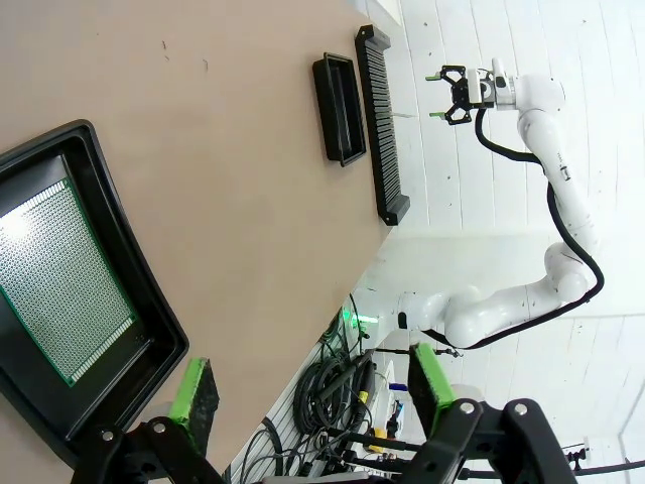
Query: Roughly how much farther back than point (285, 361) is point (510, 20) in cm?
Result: about 106.0 centimeters
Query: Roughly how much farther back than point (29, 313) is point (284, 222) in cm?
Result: about 29.1 centimeters
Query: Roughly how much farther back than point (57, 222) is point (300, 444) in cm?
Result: about 57.1 centimeters
